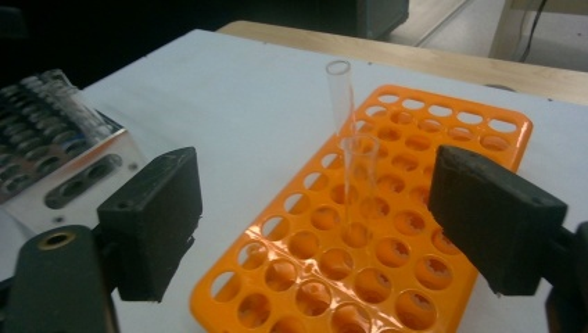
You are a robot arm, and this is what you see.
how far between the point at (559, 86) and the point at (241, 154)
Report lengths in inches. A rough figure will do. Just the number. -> 14
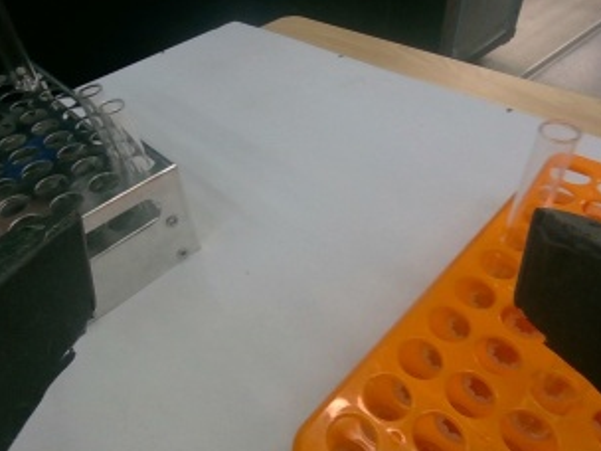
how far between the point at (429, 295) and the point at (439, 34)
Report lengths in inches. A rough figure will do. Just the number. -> 58
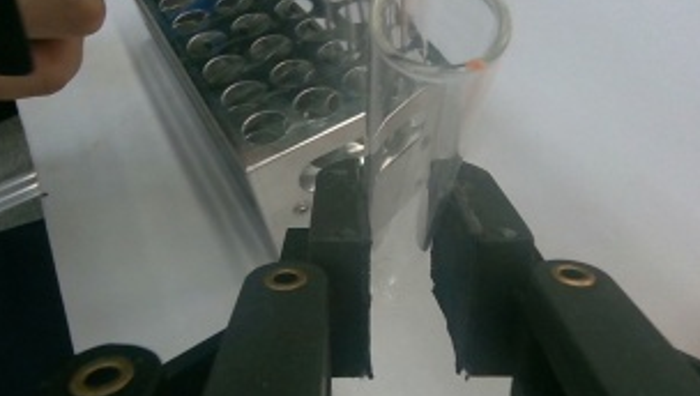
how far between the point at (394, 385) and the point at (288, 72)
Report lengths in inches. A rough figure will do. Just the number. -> 6
